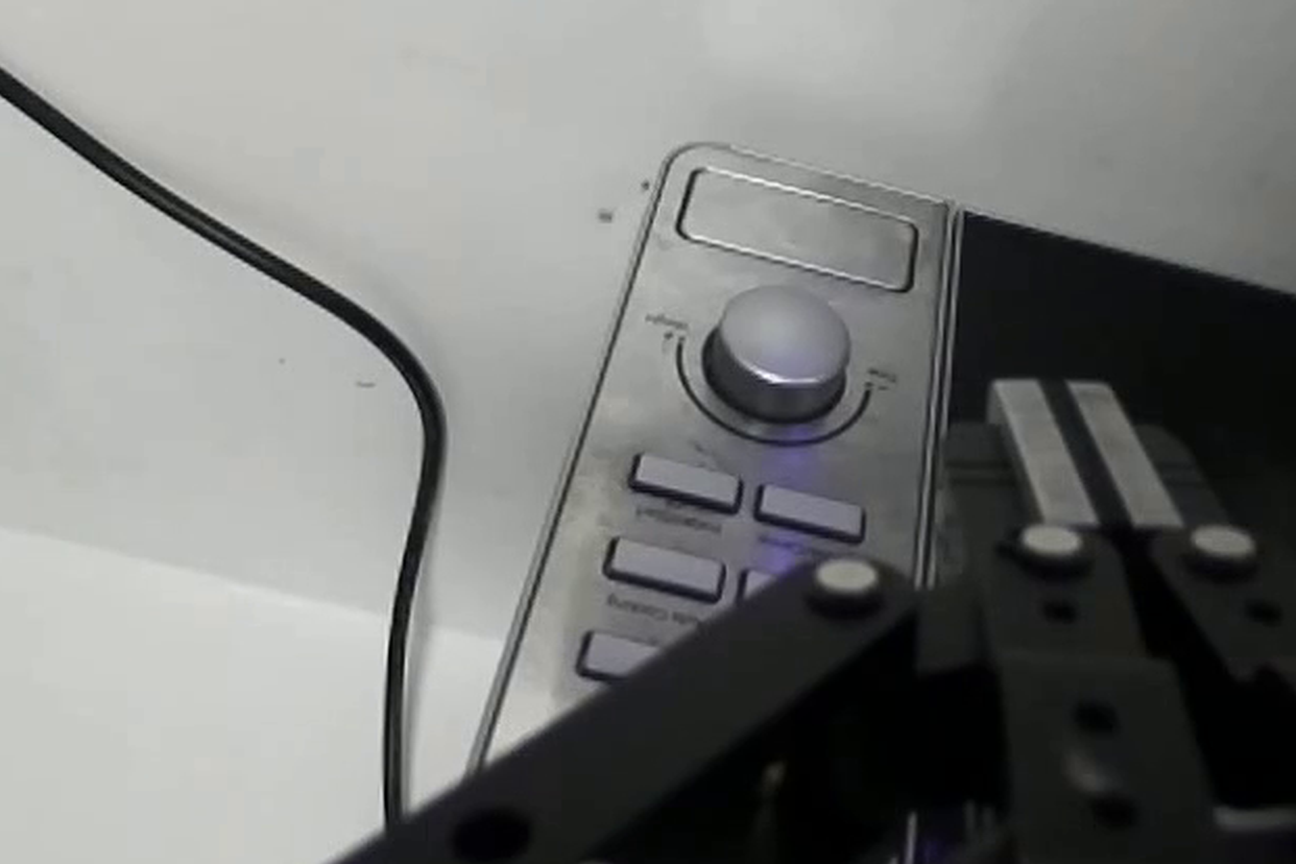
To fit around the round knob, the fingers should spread 0.032 m.
